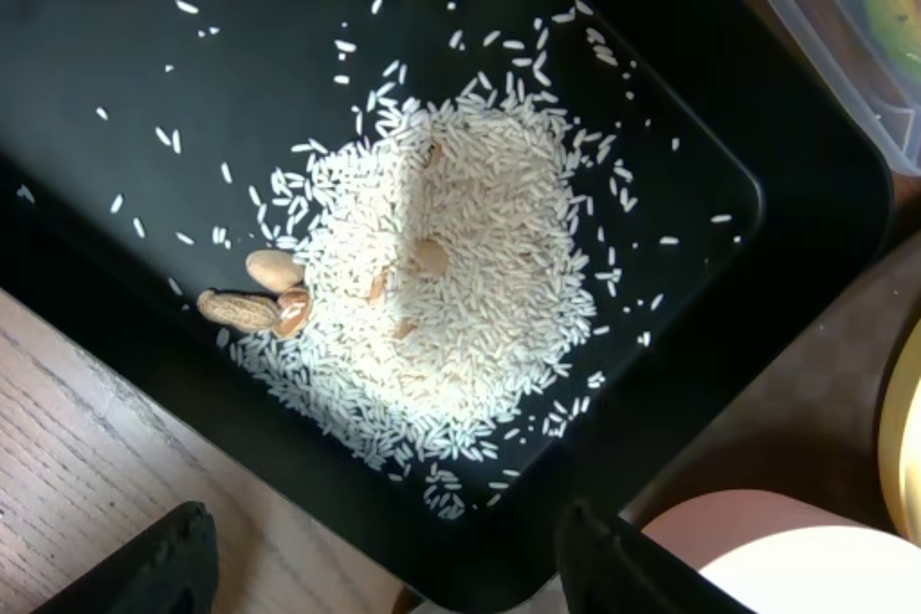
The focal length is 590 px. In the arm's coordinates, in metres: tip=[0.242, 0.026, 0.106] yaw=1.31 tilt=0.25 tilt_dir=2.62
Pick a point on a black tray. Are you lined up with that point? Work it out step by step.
Black tray: at (784, 161)
Spot straight below the gripper: (359, 351)
Gap right in the picture ≈ 0.136 m
Gap up in the picture ≈ 0.065 m
Picture right, in the arm's axes = (cos(yaw), sin(yaw)) = (cos(1.31), sin(1.31)) = (0.258, 0.966)
Picture up, in the arm's axes = (-sin(yaw), cos(yaw)) = (-0.966, 0.258)
Move = gap right × picture right + gap up × picture up = 0.136 × (0.258, 0.966) + 0.065 × (-0.966, 0.258) = (-0.028, 0.148) m
Goal = tip + move = (0.242, 0.026) + (-0.028, 0.148) = (0.214, 0.174) m
Distance to move = √((-0.028)² + 0.148²) = 0.151 m
Lined up (within 0.02 m)? 0.151 ≥ 0.02, so no
